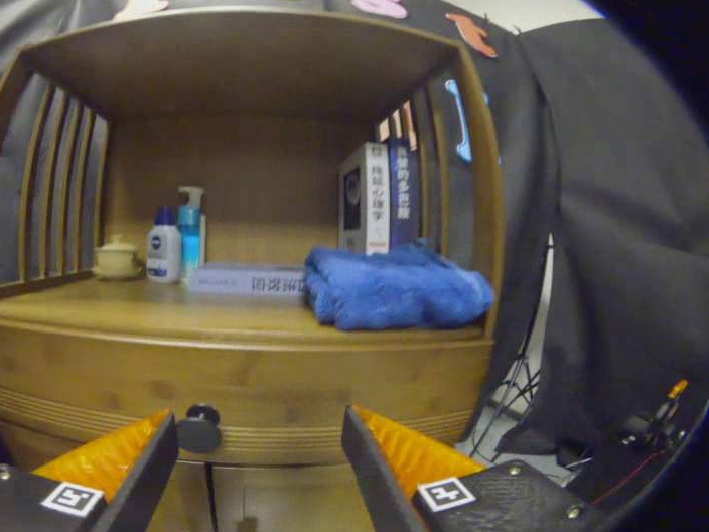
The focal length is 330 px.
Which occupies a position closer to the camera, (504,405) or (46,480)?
(46,480)

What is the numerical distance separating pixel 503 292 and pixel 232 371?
860 mm

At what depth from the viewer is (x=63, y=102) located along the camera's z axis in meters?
0.295

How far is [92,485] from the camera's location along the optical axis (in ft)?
0.167

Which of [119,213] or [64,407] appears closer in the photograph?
[64,407]

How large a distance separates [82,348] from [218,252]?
39.7 centimetres

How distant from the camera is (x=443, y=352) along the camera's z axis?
286mm

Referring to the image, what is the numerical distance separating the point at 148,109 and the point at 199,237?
32.0cm

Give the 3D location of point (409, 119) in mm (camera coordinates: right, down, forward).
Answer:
(104, -268, 481)

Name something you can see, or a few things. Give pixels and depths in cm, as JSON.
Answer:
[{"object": "wooden countertop", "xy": [155, 308], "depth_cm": 29.6}, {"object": "small lidded pot", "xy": [117, 258], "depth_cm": 43.5}, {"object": "round black knob", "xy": [199, 429], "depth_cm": 20.4}, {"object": "flat book", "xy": [246, 278], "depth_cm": 43.2}, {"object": "folded blue towel", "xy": [397, 288], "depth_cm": 28.3}]

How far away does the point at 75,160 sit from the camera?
0.375 meters

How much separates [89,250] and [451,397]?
24.64 inches

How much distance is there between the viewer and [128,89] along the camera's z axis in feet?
1.218

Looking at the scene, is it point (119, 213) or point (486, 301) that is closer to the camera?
point (486, 301)

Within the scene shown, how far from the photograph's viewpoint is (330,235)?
63.6cm

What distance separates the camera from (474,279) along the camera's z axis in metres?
0.306

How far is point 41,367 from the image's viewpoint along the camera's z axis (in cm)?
18.1

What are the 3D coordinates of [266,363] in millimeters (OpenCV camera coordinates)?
(-66, 87, 240)
